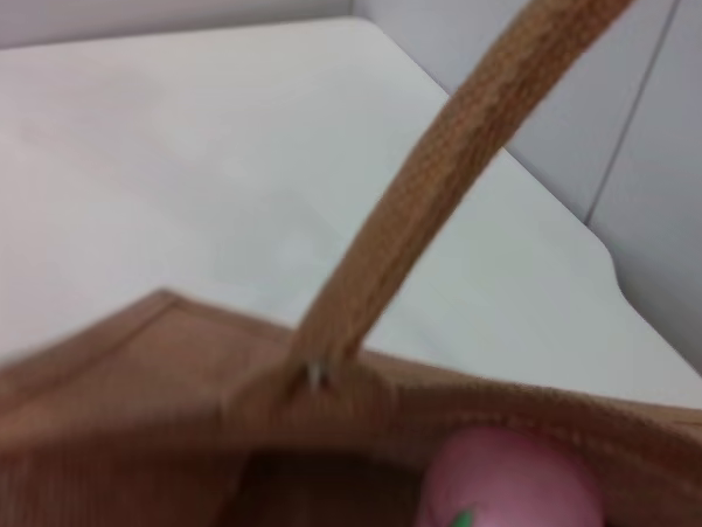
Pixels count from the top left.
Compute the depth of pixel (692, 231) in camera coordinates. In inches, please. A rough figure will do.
17
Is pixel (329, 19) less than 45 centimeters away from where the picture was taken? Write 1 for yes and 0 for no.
0
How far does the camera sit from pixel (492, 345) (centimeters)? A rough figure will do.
42
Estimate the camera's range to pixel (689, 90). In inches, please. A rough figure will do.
16
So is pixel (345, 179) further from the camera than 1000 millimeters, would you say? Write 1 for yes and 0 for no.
0
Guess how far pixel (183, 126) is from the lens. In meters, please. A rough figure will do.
0.56
